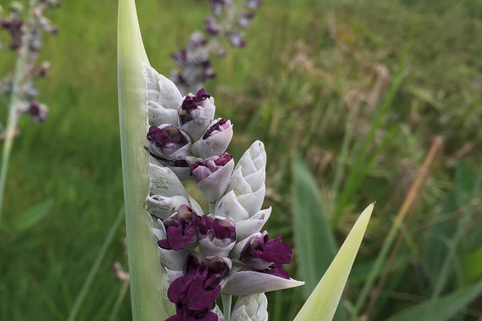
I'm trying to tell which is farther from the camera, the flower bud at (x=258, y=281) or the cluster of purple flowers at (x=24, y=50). The cluster of purple flowers.
